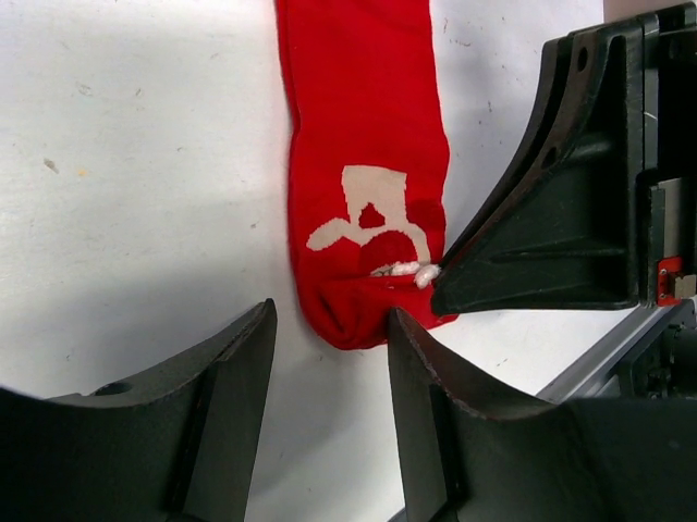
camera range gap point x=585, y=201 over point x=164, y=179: 0.9 inches
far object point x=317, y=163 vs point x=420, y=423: Point x=317, y=163
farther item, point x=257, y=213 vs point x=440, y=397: Point x=257, y=213
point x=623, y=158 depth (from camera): 5.6 inches
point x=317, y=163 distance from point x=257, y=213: 1.2 inches
